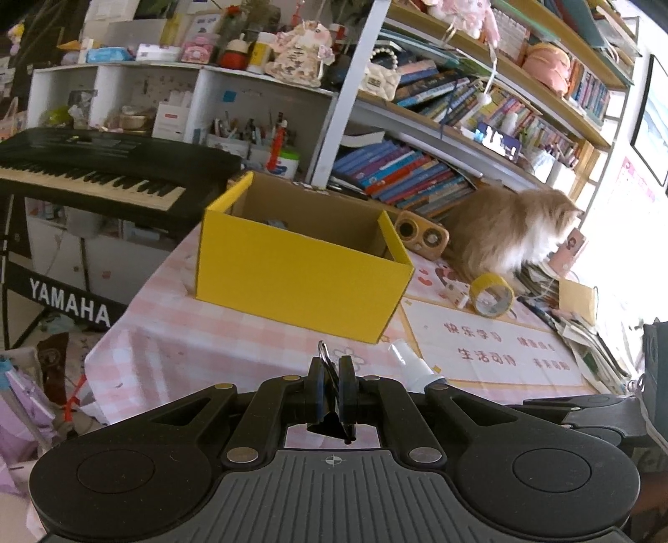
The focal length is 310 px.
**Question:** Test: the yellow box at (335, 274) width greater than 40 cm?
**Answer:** no

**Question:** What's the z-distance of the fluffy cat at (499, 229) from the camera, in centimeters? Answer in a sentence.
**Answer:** Seen from the camera, the fluffy cat at (499, 229) lies at a depth of 70.5 cm.

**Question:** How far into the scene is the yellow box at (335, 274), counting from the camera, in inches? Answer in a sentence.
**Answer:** The camera is separated from the yellow box at (335, 274) by 13.3 in.

